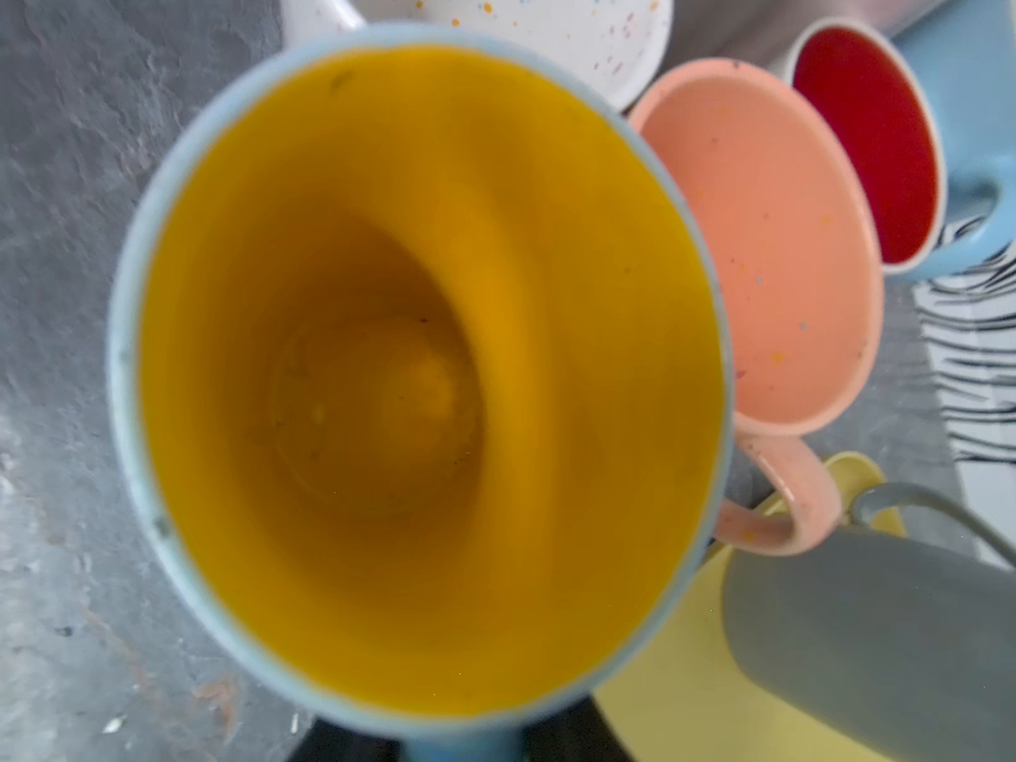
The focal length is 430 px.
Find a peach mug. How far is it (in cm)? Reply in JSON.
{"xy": [748, 149], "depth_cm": 12.3}
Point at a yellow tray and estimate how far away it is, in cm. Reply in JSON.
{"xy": [681, 705], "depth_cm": 19.2}
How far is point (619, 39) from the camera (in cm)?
11.2
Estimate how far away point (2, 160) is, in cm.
13.5
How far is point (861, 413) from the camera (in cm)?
25.5
